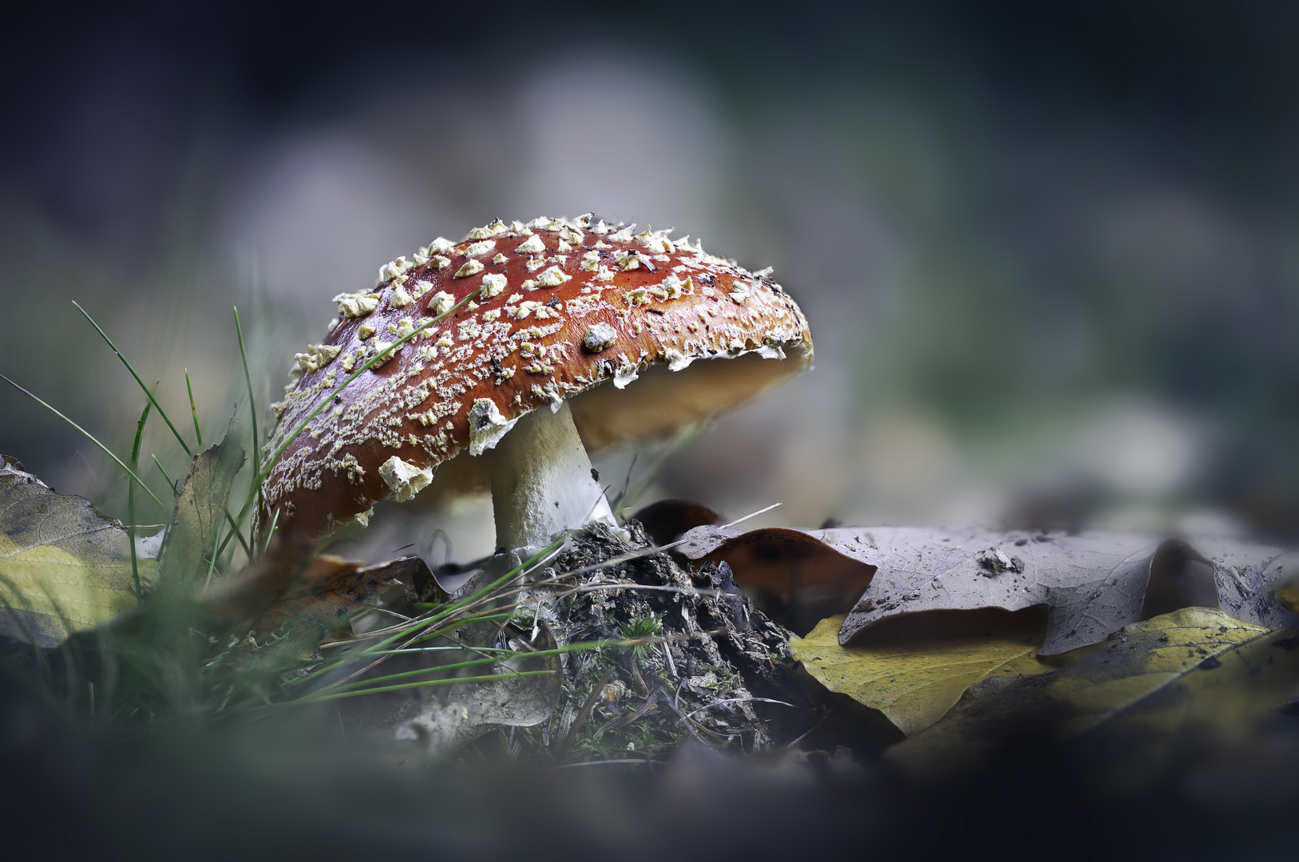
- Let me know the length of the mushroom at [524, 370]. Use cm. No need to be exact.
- Around 10 cm.
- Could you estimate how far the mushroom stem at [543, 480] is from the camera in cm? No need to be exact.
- Around 18 cm.
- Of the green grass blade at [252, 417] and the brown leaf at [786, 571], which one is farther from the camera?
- The brown leaf.
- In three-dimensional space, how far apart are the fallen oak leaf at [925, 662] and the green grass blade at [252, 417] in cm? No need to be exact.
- Around 11 cm.
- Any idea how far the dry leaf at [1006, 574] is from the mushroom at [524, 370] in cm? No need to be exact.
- Around 9 cm.
